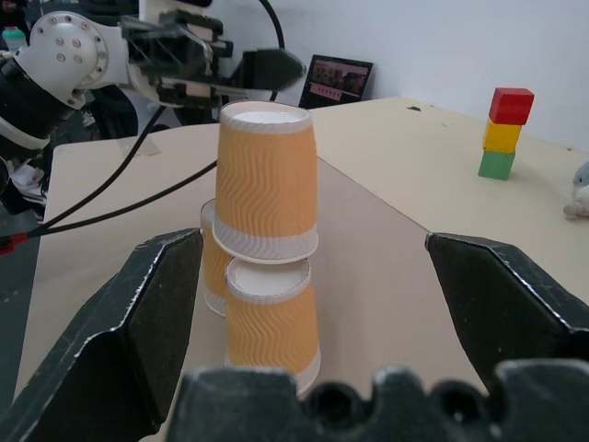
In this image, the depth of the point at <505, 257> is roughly 7cm.
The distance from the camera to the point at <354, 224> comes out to 42cm.
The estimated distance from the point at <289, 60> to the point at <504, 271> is 21cm.
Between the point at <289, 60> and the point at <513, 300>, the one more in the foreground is the point at <513, 300>.
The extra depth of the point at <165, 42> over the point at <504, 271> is 13cm.
